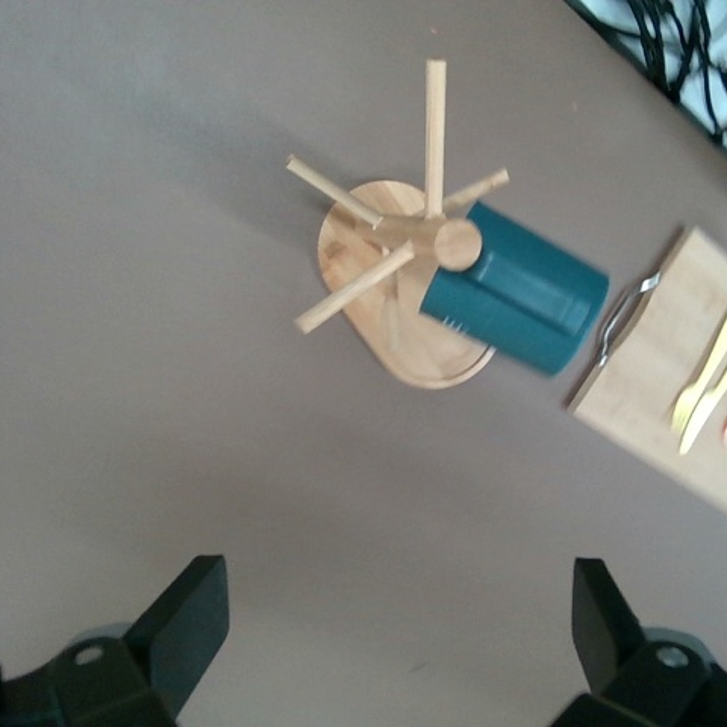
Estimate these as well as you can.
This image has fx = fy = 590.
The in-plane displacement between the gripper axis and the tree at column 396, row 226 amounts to 0.02m to the left and 0.13m up.
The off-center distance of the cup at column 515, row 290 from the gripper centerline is 0.05m to the right.
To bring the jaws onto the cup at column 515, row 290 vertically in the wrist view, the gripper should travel 0.09m up.
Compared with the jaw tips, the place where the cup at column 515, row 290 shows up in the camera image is higher.
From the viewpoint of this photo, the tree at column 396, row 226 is 0.37m away.
